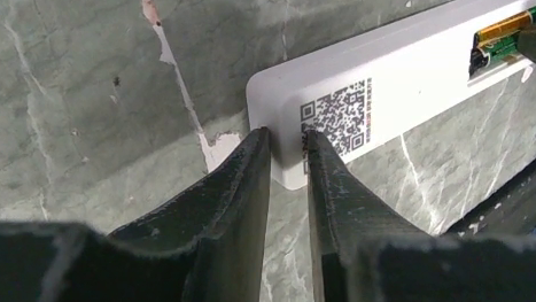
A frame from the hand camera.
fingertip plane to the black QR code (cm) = 1
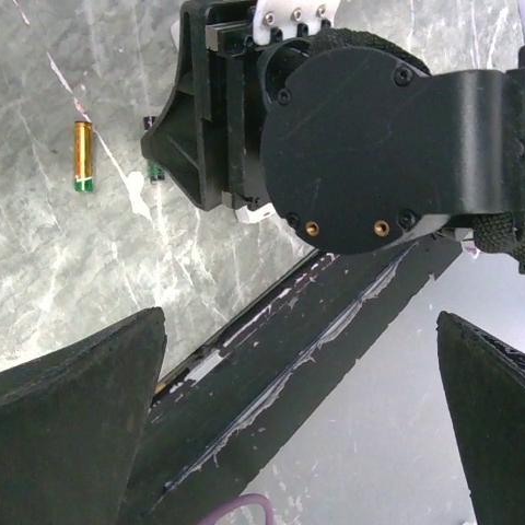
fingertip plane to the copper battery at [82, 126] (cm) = 16
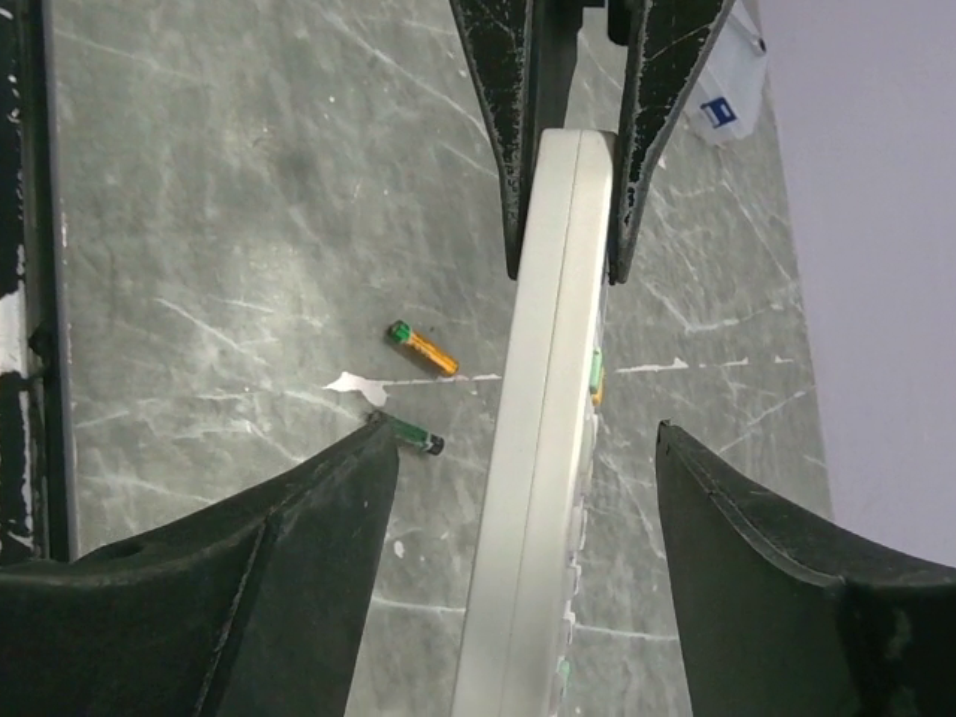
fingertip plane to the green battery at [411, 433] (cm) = 10
